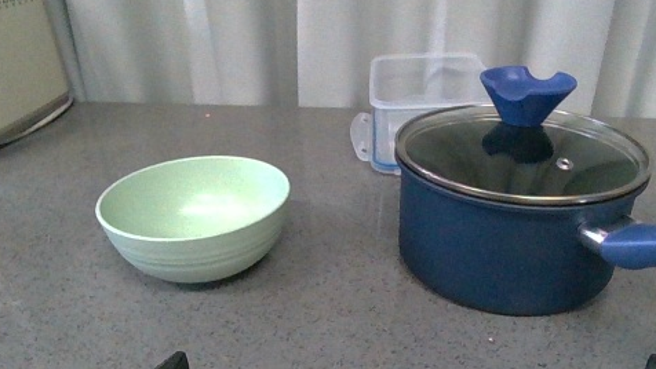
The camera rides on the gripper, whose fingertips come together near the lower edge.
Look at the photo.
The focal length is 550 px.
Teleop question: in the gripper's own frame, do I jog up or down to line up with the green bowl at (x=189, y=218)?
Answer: Down.
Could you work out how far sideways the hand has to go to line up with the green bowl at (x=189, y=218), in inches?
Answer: 5.8in left.
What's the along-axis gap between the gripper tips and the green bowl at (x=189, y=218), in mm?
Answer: 322mm.
